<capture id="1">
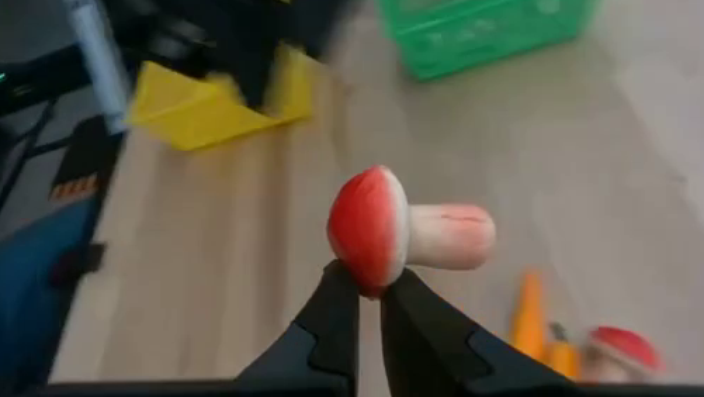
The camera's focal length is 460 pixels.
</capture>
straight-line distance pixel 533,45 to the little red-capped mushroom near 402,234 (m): 0.299
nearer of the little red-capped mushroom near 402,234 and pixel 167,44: little red-capped mushroom near 402,234
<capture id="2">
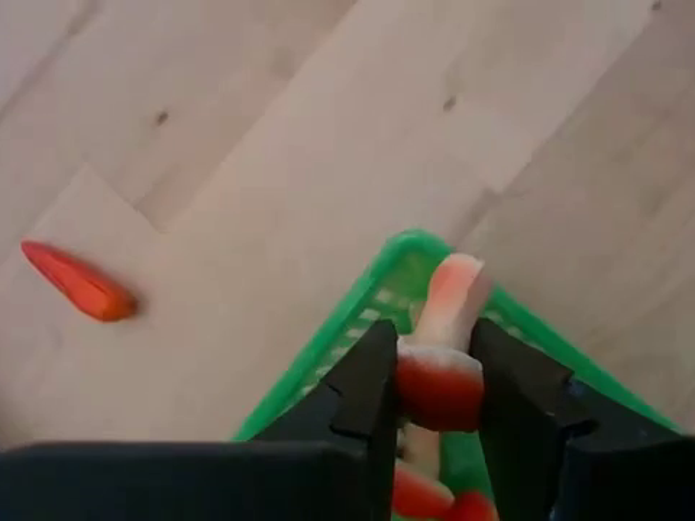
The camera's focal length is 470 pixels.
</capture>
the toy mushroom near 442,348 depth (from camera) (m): 0.090
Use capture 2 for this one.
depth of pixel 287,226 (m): 0.185
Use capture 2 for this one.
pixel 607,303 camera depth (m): 0.163
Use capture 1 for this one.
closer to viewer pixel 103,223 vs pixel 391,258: pixel 391,258
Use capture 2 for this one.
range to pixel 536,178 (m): 0.170
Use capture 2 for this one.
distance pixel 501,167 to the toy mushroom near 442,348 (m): 0.105
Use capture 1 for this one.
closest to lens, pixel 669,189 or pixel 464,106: pixel 669,189
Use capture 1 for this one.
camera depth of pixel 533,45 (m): 0.342
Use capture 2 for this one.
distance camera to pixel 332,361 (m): 0.128
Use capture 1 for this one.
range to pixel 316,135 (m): 0.368
